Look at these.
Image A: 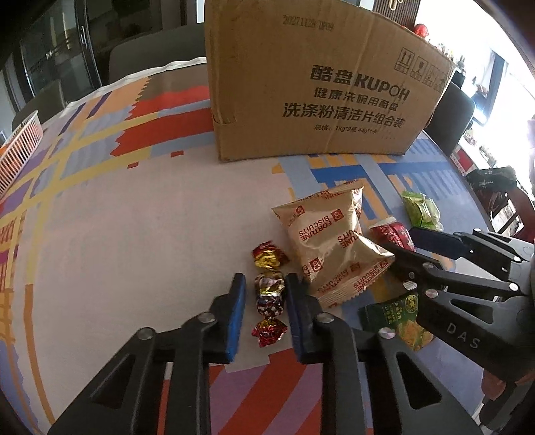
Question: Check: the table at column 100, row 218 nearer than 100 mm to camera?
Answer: No

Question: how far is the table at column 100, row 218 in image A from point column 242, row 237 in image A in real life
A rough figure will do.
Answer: Best guess: 134 mm.

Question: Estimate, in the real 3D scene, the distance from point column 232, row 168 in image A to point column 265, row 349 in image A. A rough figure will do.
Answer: approx 146 mm

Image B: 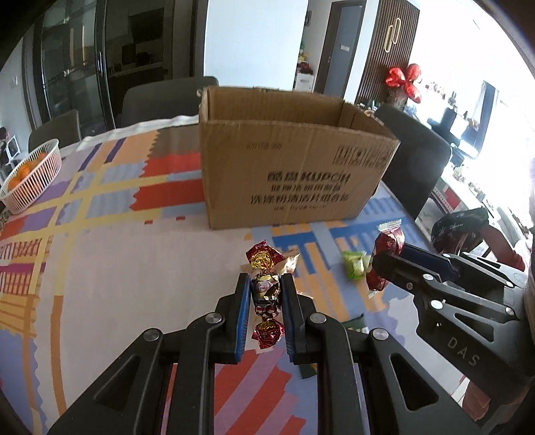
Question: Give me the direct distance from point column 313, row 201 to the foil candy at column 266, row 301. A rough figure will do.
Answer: 177 mm or so.

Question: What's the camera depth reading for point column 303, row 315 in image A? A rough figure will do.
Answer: About 83 mm.

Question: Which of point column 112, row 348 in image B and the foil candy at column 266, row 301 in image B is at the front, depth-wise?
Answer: The foil candy at column 266, row 301 in image B.

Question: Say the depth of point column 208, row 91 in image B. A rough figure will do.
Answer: Its depth is about 239 mm.

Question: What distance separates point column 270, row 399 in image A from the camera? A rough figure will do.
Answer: 92 mm.

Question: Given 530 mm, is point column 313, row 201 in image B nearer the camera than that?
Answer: Yes

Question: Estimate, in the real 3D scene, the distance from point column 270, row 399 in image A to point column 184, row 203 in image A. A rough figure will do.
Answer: Roughly 154 mm.

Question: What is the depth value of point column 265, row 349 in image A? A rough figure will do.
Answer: I'd say 109 mm.

